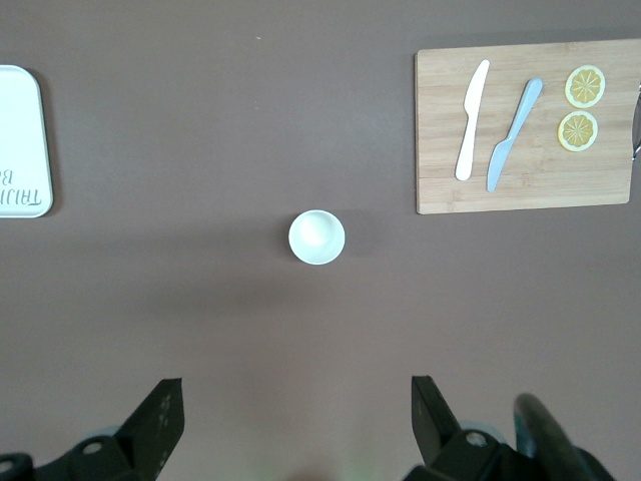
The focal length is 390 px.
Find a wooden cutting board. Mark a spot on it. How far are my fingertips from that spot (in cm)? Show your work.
Where the fingertips would meet: pixel (297, 383), depth ≈ 16.4 cm
Wooden cutting board: pixel (544, 175), depth ≈ 59.2 cm
Ahead = object depth - fingertip depth = 59.2 - 16.4 = 42.8 cm
Right of the fingertips ≈ 35.2 cm
Down from the fingertips ≈ -16.2 cm
Distance = √(ahead² + right² + down²) = √(42.8² + 35.2² + (-16.2)²) = 57.7 cm
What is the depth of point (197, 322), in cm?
63.8
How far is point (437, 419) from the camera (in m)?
0.116
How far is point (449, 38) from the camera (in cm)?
56.6
